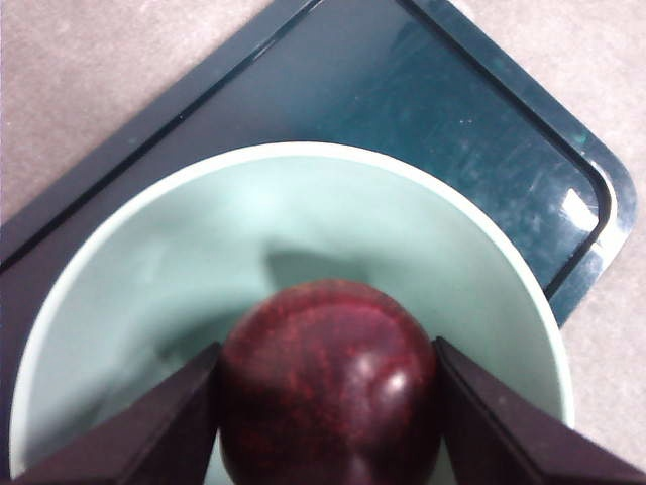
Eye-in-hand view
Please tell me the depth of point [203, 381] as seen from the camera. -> Estimated at 9.9 cm.
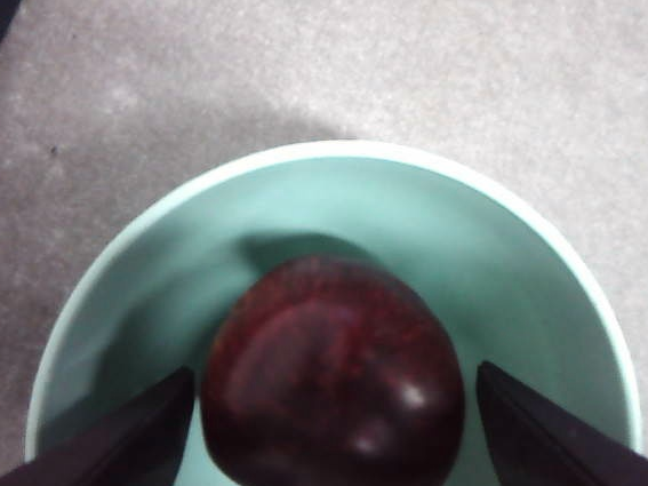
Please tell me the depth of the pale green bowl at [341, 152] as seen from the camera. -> Estimated at 10.6 cm.
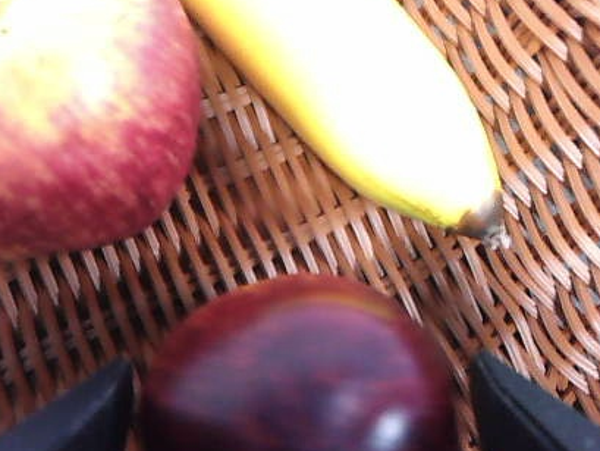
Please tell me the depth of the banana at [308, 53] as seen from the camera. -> Estimated at 14.7 cm.
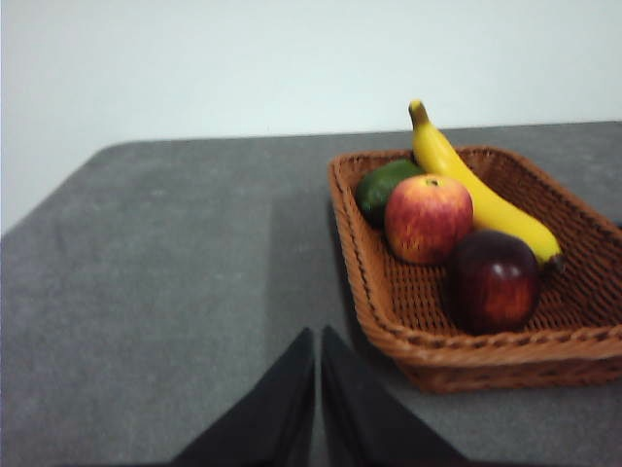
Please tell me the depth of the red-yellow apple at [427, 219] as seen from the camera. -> Estimated at 33.2 cm.
